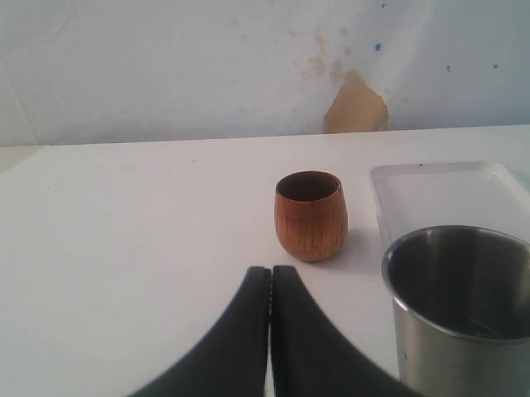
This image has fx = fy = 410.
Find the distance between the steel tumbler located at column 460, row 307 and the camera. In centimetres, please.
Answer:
28.2 centimetres
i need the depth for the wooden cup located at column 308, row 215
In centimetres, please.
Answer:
38.2 centimetres
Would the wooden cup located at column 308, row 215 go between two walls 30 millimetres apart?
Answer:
no
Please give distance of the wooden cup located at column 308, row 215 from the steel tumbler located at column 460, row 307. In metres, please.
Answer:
0.147 metres
